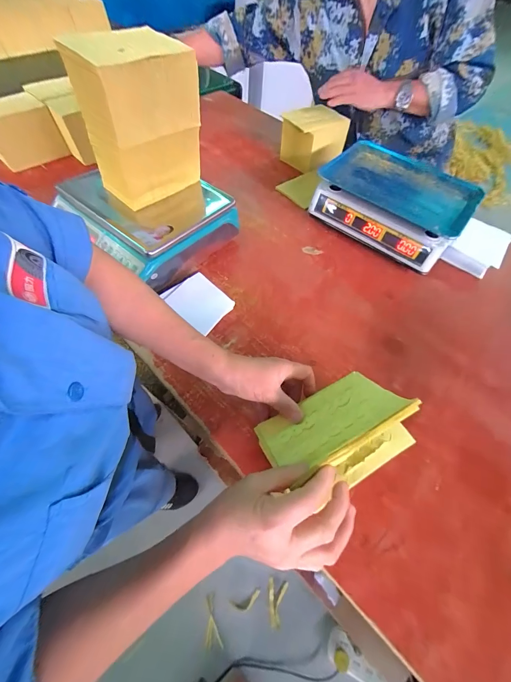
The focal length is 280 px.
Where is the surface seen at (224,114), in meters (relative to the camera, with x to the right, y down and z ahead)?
(-0.104, -0.761, 0.956)

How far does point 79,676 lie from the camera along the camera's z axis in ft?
0.835

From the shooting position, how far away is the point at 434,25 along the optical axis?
25.80 inches

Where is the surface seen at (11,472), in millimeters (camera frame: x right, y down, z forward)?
(-160, 86, 187)

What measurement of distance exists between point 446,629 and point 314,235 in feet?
2.270

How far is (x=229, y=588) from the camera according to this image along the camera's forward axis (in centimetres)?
104.8

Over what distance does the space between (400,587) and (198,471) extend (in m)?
1.037

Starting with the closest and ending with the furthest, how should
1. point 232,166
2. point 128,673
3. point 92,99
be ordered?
point 92,99 → point 232,166 → point 128,673

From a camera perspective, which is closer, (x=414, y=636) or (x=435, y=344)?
(x=414, y=636)

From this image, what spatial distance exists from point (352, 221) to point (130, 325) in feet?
1.796

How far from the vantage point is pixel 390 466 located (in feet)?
1.378

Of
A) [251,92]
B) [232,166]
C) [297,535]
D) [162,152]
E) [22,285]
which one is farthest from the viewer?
[251,92]

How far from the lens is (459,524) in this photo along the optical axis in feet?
1.258

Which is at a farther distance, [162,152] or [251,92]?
[251,92]

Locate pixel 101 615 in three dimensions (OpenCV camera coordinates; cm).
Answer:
(-14.6, 26.0, 27.0)

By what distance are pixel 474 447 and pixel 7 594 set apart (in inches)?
22.47

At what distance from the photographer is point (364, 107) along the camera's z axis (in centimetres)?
74.4

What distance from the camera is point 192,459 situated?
50.16 inches

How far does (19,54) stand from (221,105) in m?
0.868

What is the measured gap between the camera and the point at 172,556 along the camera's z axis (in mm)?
277

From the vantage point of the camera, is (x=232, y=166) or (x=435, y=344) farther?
(x=232, y=166)

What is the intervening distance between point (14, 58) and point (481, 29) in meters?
1.556

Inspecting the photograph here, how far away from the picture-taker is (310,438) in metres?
0.341
